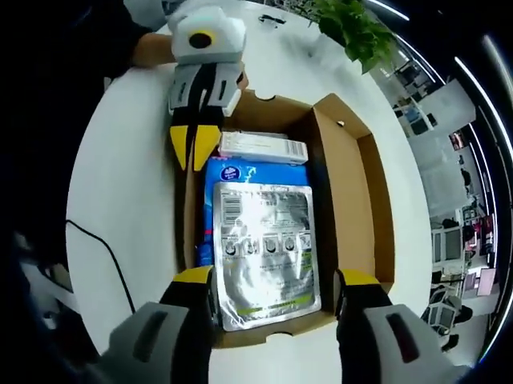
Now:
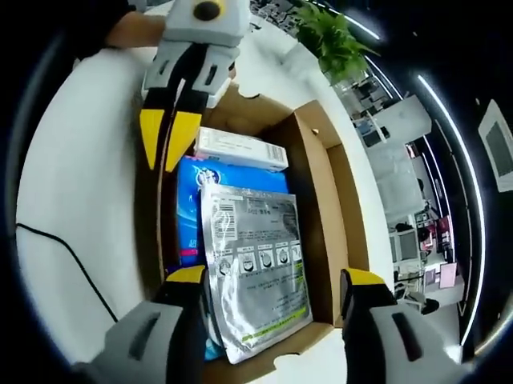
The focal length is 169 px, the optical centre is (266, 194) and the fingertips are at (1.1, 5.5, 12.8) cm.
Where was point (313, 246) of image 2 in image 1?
[323, 237]
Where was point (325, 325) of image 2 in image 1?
[329, 315]
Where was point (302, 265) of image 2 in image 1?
[312, 253]
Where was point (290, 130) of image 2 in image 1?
[310, 125]
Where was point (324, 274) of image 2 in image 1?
[330, 264]
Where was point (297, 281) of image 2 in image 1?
[303, 268]
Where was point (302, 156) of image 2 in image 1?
[320, 150]
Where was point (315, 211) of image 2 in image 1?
[329, 202]
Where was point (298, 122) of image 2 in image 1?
[317, 118]
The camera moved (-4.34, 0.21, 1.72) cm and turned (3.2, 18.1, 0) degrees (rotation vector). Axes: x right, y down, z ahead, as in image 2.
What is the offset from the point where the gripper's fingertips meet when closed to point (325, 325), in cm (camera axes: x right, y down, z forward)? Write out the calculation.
Same point in image 1: (329, 315)
Lens distortion: large, but it has little effect on this depth
With the camera's turn undone = (329, 315) rotated by (-3.2, -18.1, 0) degrees = (274, 321)
Shift in x = 274 - 325 = -51 px
Pixels from centre = 274 - 266 = 8 px
Depth = (focal length * move right - pixels from centre * move ahead) / shift = (169 * (-4.34) - 8 * 1.72) / (-51) = (-733.46 - 13.76) / (-51) = -747.22 / (-51) = 14.7 cm
Right of the camera ≈ 6.9 cm
Down from the camera ≈ 15.6 cm
Offset = (right, down, depth) - fingertips = (6.9, 15.6, 14.7) - (1.1, 5.5, 12.8) = (5.8, 10.1, 1.9) cm
Between the fingers? no
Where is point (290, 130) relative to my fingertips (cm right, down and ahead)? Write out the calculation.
Same point in image 1: (310, 125)
Lens distortion: too large to triangulate
Estimated depth ≈ 22.2 cm
Right of the camera ≈ 3.3 cm
Down from the camera ≈ -8.9 cm
Offset = (right, down, depth) - fingertips = (3.3, -8.9, 22.2) - (1.1, 5.5, 12.8) = (2.2, -14.4, 9.4) cm
Between the fingers? no
